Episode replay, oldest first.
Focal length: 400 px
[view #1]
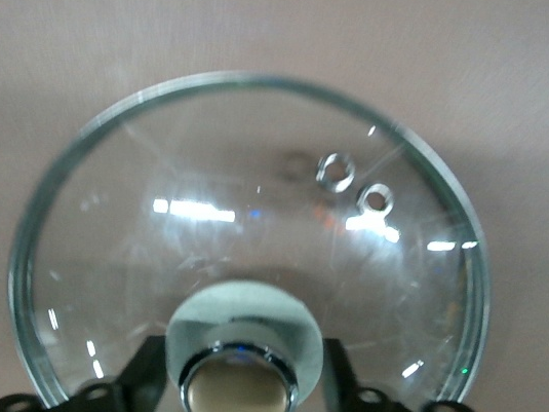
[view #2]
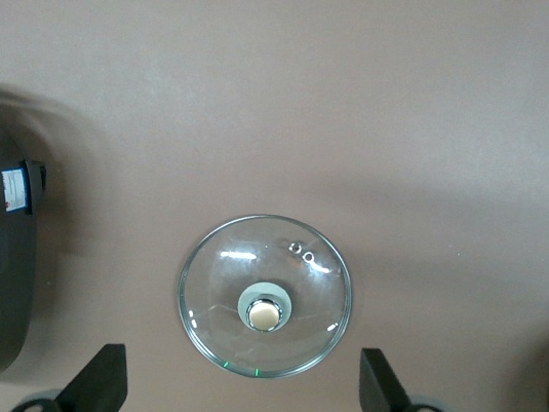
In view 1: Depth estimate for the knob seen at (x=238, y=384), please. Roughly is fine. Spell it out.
Five inches
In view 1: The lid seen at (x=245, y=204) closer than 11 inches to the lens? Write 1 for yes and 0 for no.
1
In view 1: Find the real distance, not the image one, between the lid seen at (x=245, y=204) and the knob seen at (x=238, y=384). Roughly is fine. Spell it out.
Three inches
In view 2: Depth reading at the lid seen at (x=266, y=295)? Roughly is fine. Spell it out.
Twenty inches
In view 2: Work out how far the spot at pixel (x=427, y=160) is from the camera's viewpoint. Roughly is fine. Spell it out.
Twenty-one inches
